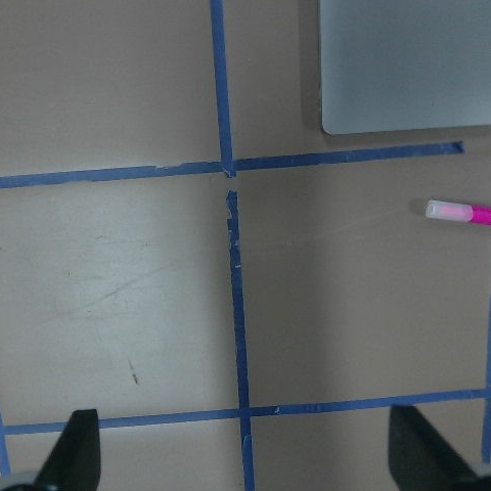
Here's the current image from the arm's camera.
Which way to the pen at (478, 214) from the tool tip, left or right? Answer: right
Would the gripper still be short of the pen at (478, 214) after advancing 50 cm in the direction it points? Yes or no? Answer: no
